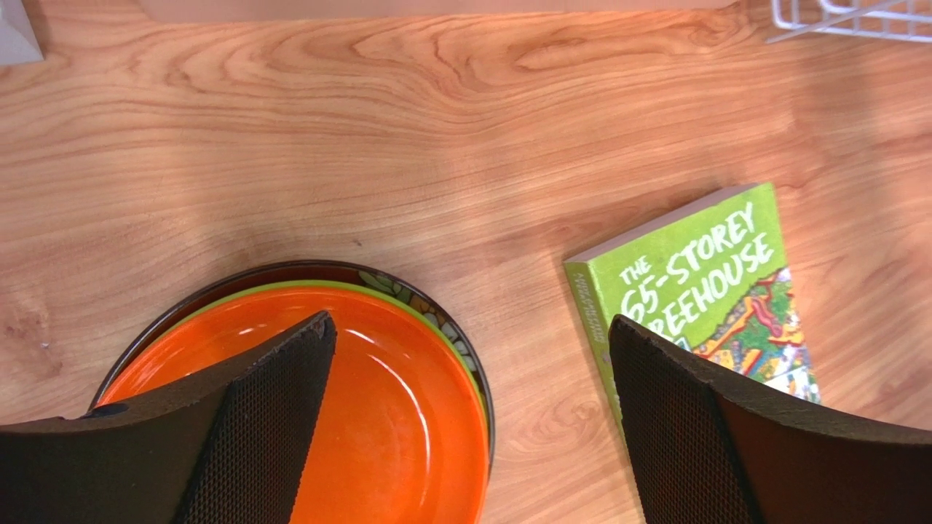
Q1. From this vantage point, how far off is the orange plate at pixel (396, 468) (centimeters)?
A1. 21.1 cm

Q2. Quick one: lateral offset from the jaws to the orange plate at pixel (396, 468) (centimeters)?
A2. 3.3 cm left

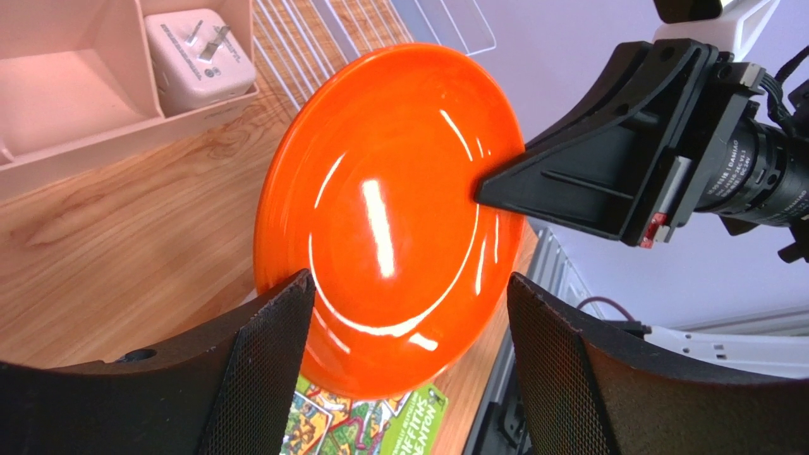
Q3. From this vantage point, how far off is the green book at pixel (338, 425) (centimeters)?
A3. 29.0 cm

Q4. Quick one: lateral offset from the jaws to the orange plate at pixel (371, 218) (centimeters)?
A4. 1.6 cm left

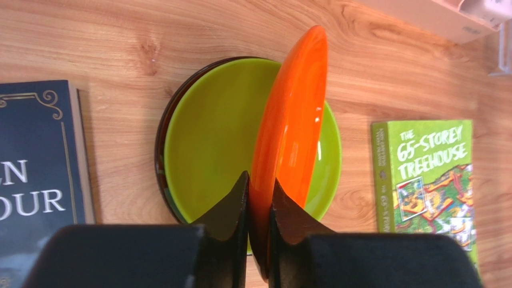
Q5. From this vantage point, how far off is the blue book at pixel (45, 183) (centimeters)?
A5. 14.9 cm

Q6. Quick one: lateral offset from the jaws to the blue book at pixel (45, 183) (centimeters)?
A6. 12.4 cm left

